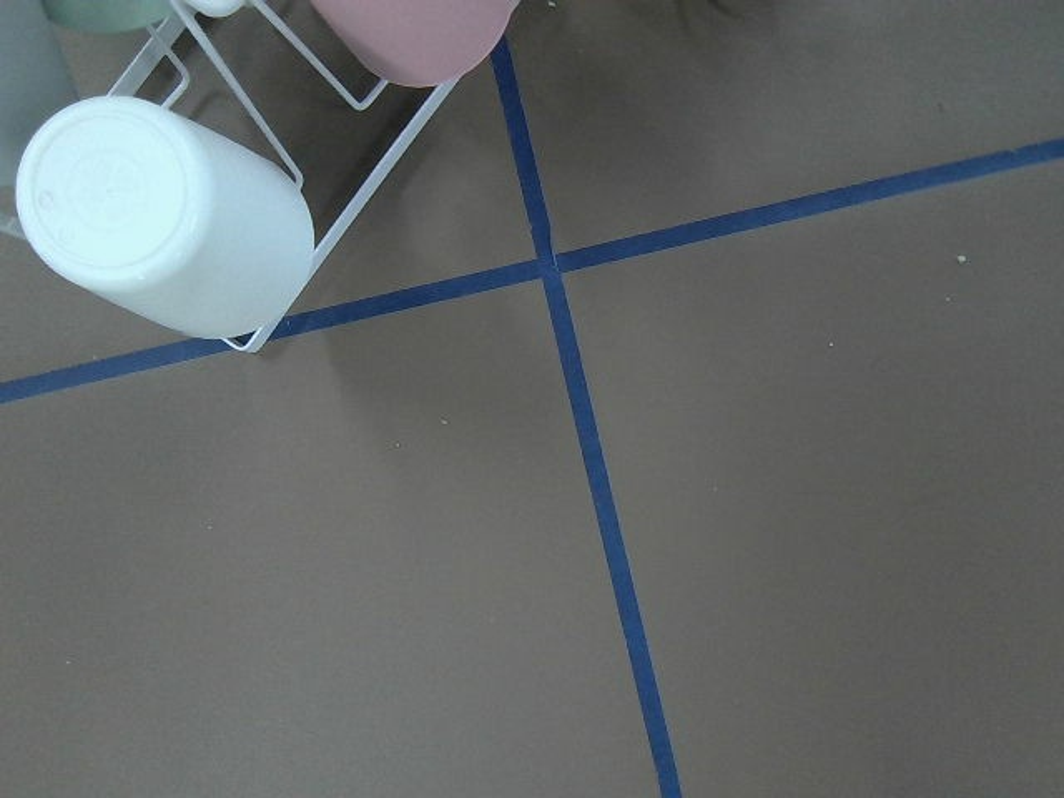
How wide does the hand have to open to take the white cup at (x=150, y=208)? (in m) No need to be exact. Approximately 0.06 m.
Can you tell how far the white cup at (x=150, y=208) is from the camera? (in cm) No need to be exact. 23 cm, roughly.
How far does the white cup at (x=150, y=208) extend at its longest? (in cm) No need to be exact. 10 cm end to end.
